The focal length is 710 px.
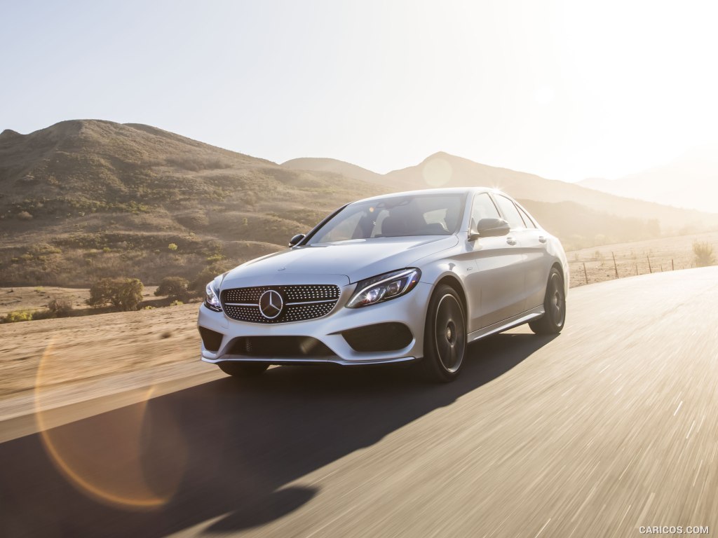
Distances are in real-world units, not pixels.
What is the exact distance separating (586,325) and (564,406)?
14.3 feet

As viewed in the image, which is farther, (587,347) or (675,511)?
(587,347)

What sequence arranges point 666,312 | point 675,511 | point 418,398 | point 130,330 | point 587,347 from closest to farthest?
point 675,511
point 418,398
point 587,347
point 666,312
point 130,330

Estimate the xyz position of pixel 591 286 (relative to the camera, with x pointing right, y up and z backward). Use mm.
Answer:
(5496, -406, -16703)

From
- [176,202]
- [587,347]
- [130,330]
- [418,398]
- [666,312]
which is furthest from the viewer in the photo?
[176,202]

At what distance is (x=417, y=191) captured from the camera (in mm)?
7238

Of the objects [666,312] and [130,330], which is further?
[130,330]

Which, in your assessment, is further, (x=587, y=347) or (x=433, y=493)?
(x=587, y=347)

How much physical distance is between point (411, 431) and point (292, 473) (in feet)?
3.09

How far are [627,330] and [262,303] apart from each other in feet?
15.3

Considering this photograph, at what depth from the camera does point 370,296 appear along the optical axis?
16.6ft

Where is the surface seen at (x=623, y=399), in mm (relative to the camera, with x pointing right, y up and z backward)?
(1794, -887, -4789)

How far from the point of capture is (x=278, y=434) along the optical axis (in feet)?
14.1

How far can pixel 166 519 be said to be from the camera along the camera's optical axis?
9.69ft

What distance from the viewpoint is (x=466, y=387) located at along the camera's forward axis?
542cm

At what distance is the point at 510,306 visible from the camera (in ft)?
22.3

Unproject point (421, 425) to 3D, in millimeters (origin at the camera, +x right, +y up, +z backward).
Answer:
(381, -963, -4340)

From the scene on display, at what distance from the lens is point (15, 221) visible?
68.2 metres

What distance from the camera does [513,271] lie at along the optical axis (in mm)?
6906

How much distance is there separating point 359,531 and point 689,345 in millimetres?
5186

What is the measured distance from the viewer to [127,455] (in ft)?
13.0

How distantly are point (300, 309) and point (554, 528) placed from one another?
280cm

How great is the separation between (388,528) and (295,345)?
2394 millimetres
